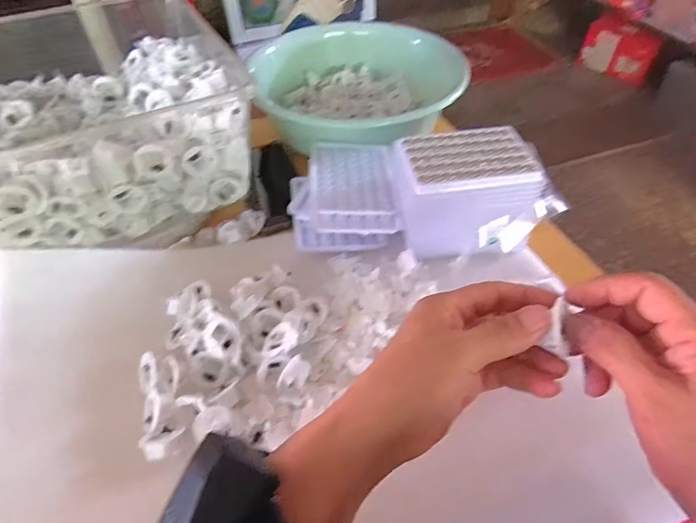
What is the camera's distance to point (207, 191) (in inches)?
17.67

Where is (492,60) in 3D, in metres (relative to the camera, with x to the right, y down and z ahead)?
(0.714, -0.992, 2.162)

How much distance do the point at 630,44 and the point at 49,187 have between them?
2569 millimetres

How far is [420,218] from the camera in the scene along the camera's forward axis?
1.482 feet

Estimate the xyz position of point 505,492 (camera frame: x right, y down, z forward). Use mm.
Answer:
(122, 179, 340)

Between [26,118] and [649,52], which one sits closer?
[26,118]

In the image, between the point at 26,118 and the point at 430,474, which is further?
the point at 26,118

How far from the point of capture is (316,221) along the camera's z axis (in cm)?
45.8

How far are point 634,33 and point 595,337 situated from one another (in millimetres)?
2466

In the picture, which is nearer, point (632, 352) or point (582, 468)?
point (632, 352)

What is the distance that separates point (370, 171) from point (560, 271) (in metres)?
0.248

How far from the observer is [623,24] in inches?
82.59

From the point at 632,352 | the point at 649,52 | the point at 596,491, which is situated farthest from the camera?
the point at 649,52

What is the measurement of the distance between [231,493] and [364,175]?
15.39 inches

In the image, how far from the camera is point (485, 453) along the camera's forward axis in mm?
353

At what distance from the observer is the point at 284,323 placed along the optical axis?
37.5 centimetres

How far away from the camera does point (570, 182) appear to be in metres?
1.621

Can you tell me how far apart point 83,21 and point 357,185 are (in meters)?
0.921

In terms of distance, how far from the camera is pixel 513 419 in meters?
0.353

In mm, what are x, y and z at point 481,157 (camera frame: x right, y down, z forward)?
(132, -102, 431)

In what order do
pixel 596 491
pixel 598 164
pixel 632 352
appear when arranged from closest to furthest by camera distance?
1. pixel 632 352
2. pixel 596 491
3. pixel 598 164

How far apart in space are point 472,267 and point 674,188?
1546mm

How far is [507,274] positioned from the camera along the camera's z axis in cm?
46.1
